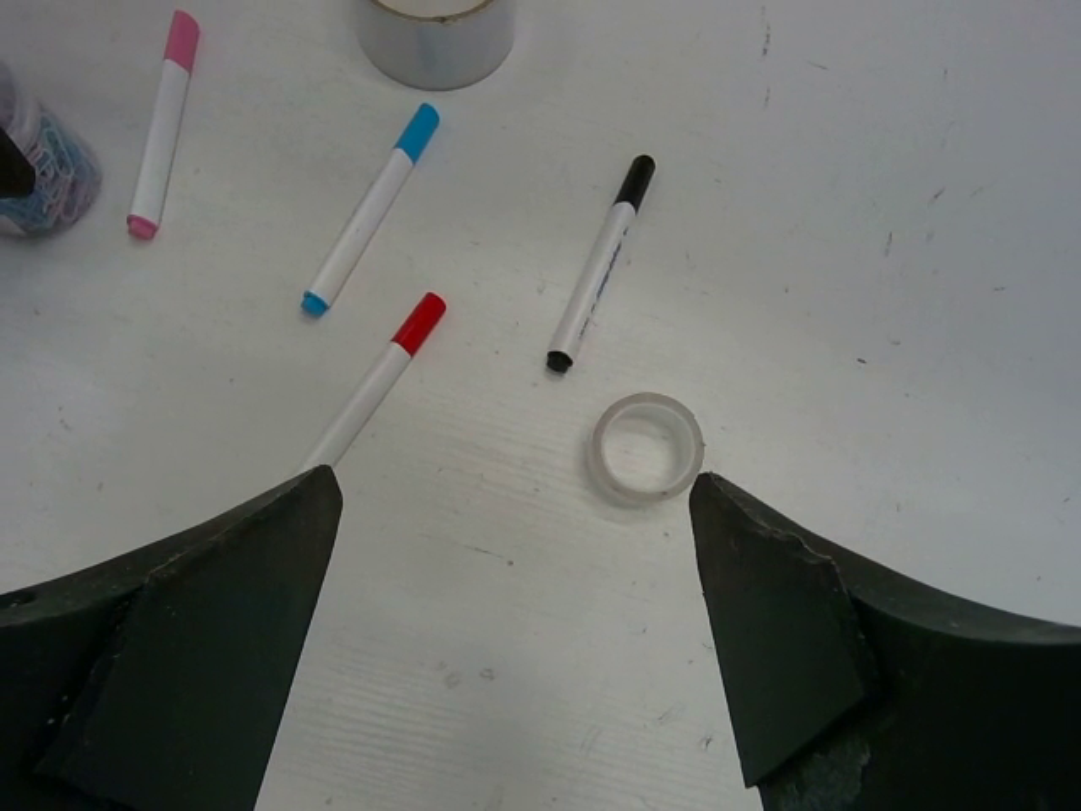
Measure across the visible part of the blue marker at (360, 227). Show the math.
Actual size ≈ 12.2 cm
Edges: (309, 313), (433, 109)
Size in the image = √((433 − 309)² + (313 − 109)²) = 239 px
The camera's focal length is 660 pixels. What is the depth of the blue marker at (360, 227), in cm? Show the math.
Distance from the camera = focal length × actual size / size in the image = 660 × 12.2 / 239 = 33.7 cm
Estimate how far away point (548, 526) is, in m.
0.301
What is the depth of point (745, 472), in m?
0.314
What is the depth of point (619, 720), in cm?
28.5
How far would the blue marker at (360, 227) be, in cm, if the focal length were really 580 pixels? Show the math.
Distance from the camera = focal length × actual size / size in the image = 580 × 12.2 / 239 = 29.6 cm
